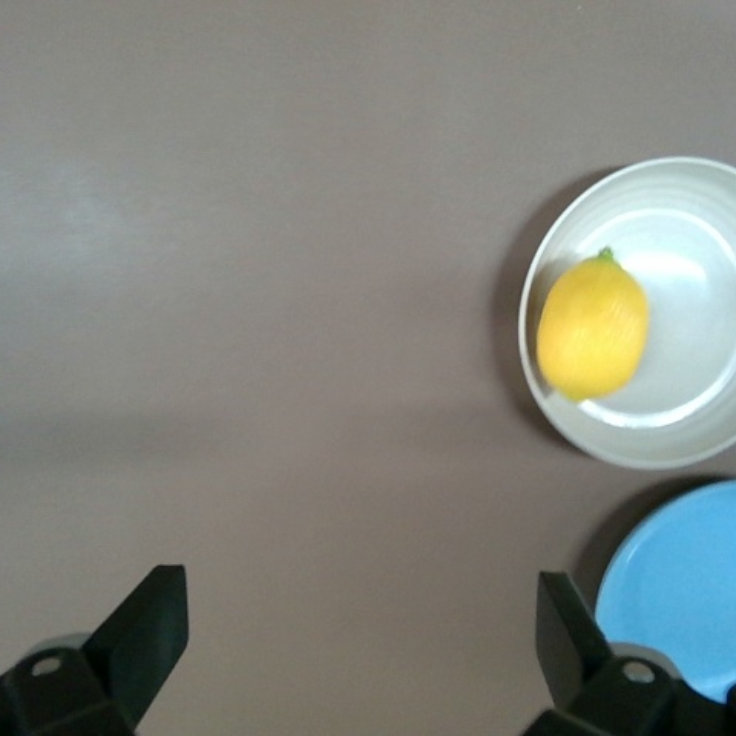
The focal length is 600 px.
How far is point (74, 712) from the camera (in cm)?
8.8
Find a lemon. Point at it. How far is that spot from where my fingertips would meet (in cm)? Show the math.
Where the fingertips would meet: at (363, 599), depth ≈ 16.4 cm
Lemon: at (594, 325), depth ≈ 33.4 cm
Ahead = object depth − fingertip depth = 33.4 − 16.4 = 17.0 cm
Right of the fingertips ≈ 11.9 cm
Down from the fingertips ≈ -9.0 cm
Straight-line distance = √(ahead² + right² + down²) = √(17.0² + 11.9² + (-9.0)²) = 22.6 cm
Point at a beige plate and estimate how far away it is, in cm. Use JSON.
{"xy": [718, 307], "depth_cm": 39.8}
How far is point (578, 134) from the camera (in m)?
0.37
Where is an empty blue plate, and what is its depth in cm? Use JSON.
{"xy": [726, 589], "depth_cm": 43.9}
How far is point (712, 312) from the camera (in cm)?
39.8
